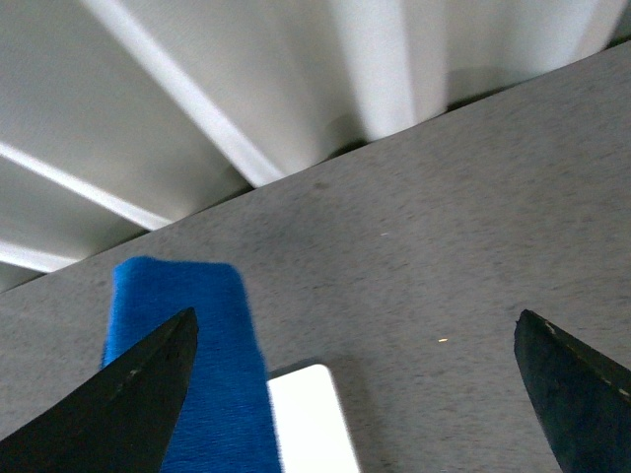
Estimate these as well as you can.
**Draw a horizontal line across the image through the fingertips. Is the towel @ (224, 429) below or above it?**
In the image, the towel @ (224, 429) is below the fingertips.

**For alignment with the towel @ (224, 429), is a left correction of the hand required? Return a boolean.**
True

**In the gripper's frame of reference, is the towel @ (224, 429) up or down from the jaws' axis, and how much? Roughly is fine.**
You'd move 12 centimetres down.

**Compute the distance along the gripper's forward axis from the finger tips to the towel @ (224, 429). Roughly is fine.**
5 centimetres in the pointing direction.

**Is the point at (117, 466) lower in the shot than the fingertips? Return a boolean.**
True.

